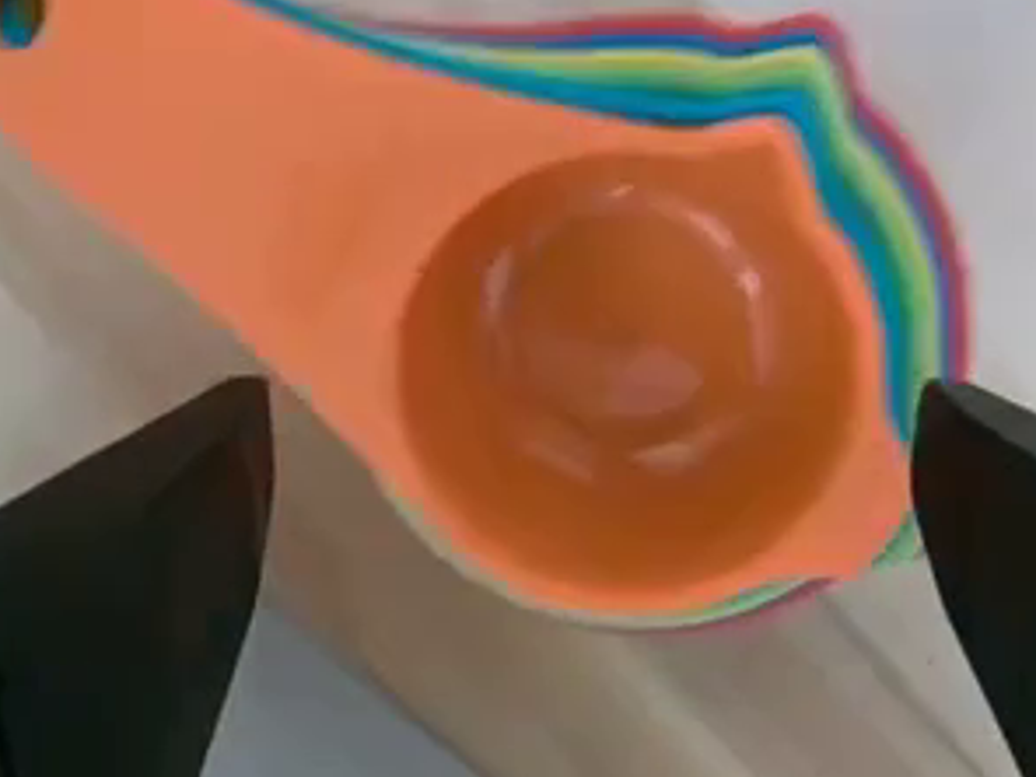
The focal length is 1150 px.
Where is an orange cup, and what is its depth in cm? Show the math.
Position in the image: (544, 285)
Edge pixels: (53, 181), (890, 434)
Span in pixels = √((890 − 53)² + (434 − 181)²) = 874 px
True span ≈ 10.9 cm
Depth = focal length × true span / span in pixels = 1150 × 10.9 / 874 = 14.3 cm
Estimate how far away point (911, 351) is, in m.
0.141
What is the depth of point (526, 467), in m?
0.150
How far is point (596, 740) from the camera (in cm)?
22.3
